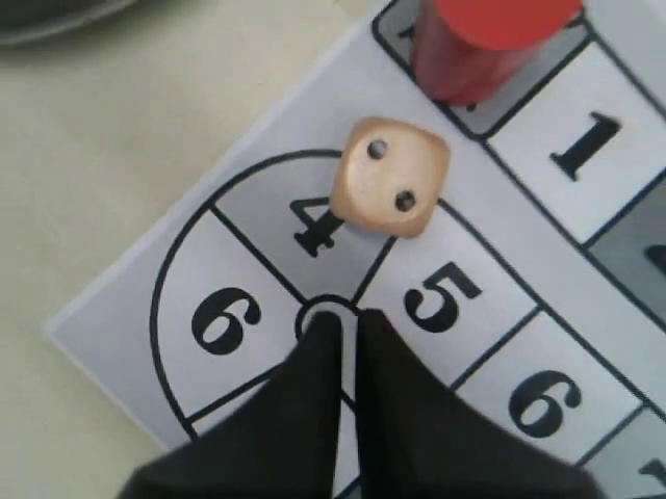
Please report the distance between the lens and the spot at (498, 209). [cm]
16.7 centimeters
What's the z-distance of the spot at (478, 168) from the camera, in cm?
16.7 centimeters
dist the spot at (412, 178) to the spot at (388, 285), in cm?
4.5 centimeters
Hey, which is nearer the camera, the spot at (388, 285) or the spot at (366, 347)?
the spot at (366, 347)
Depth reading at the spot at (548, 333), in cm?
16.8 centimeters
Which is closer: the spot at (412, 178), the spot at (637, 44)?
the spot at (412, 178)
